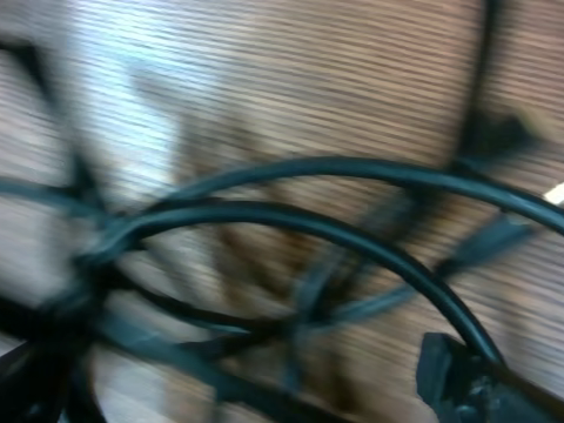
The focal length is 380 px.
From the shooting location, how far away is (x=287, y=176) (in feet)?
0.447

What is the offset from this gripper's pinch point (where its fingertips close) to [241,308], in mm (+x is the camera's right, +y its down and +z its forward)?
(-7, 2, 47)

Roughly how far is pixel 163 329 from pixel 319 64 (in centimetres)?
11.5

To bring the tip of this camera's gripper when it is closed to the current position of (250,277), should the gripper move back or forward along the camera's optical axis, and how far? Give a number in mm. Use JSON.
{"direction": "forward", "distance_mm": 46}

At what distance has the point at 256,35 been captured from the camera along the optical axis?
13.6 cm

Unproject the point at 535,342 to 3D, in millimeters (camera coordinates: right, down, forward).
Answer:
(78, 41, 124)

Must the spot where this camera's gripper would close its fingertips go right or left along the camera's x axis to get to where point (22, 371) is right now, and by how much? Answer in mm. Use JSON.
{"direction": "left", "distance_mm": 42}

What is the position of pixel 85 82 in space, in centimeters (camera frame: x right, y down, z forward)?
(-8.1, -5.3, 15.0)

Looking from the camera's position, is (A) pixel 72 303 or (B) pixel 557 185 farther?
(A) pixel 72 303

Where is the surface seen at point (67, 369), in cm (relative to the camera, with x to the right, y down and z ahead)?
(-5.2, 3.8, 8.8)

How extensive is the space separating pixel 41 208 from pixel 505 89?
0.180m

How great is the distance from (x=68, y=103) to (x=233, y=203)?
8.3cm

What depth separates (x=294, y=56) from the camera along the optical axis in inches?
5.27

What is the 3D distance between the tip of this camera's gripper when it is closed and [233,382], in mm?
58

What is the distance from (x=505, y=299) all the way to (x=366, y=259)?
0.145ft

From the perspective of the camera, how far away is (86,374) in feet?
0.510

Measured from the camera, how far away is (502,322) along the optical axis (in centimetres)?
12.6

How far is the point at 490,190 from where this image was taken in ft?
0.406

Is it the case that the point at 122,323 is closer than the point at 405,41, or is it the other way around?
the point at 405,41

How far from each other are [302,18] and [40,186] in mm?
127

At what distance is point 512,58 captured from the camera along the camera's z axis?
12.2cm

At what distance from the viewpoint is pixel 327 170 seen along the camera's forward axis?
0.134m

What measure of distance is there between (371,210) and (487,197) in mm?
35

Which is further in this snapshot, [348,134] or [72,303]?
[72,303]

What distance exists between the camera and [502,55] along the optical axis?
122 mm
